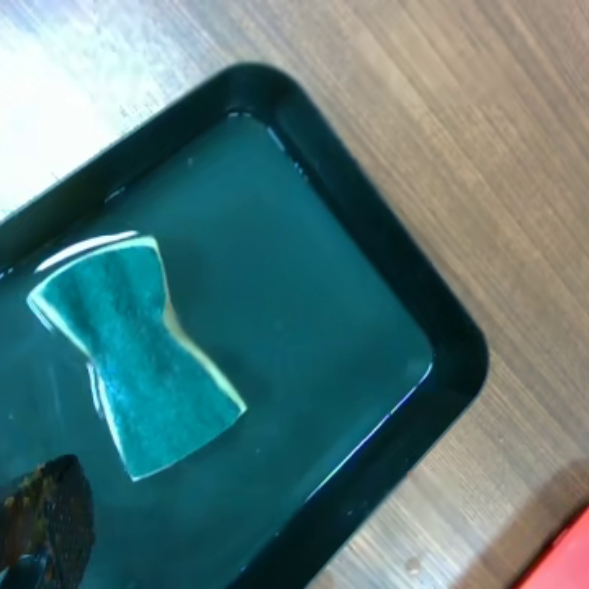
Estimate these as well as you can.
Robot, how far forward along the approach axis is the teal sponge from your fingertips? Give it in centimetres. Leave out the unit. 10.7
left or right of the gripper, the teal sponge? left
